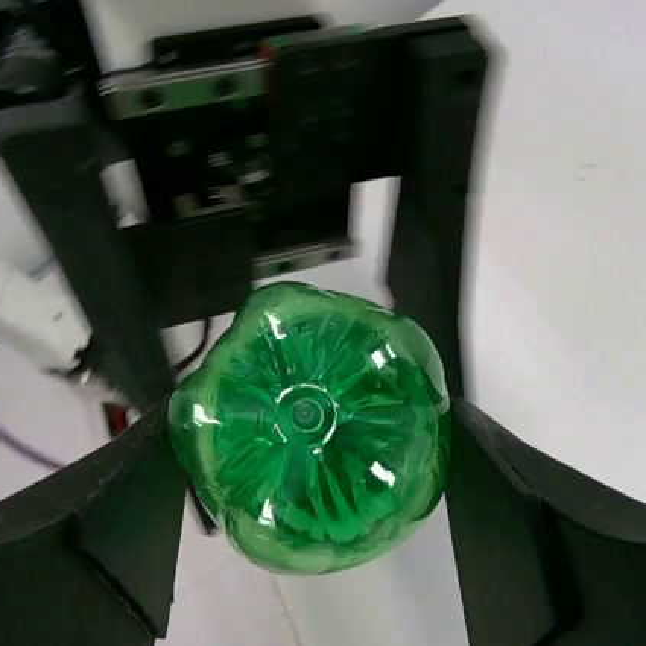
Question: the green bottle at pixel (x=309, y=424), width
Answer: 5.8 cm.

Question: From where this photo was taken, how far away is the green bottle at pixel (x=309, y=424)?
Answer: 12.3 cm.

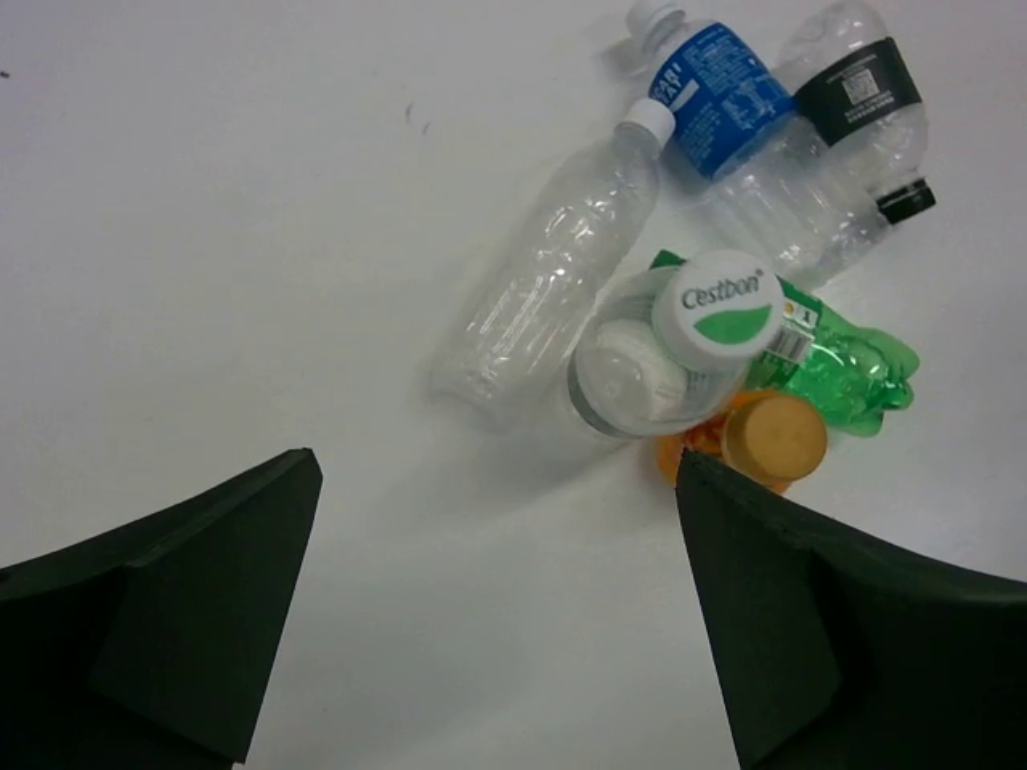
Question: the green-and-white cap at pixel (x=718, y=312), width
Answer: 3.5 cm.

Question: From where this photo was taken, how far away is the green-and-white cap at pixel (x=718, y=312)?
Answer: 16.9 cm.

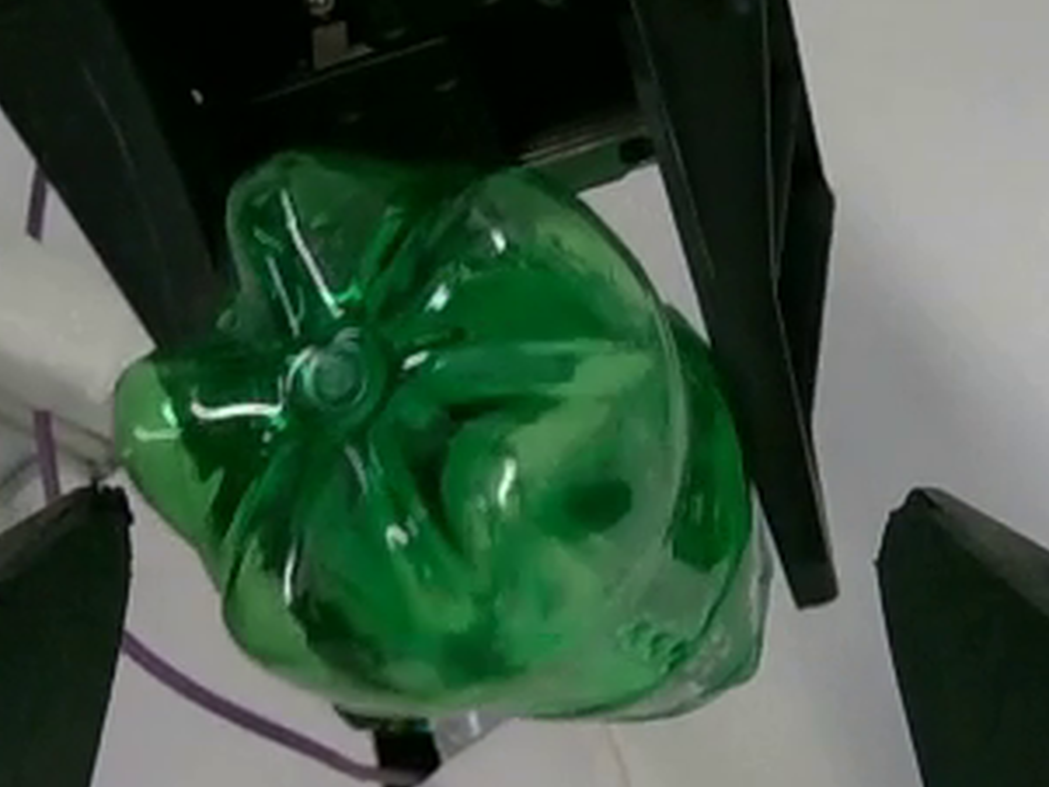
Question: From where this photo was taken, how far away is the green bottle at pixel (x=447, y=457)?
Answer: 13.3 cm.

